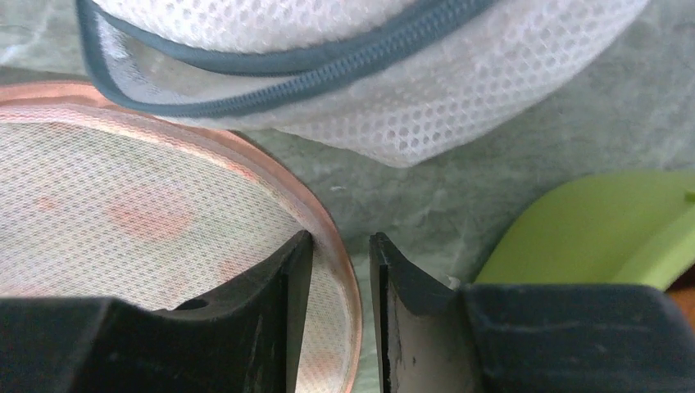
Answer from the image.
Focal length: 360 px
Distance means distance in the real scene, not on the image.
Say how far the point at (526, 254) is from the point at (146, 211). about 148 millimetres
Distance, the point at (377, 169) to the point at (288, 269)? about 67 millimetres
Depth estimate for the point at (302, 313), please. about 118 millimetres
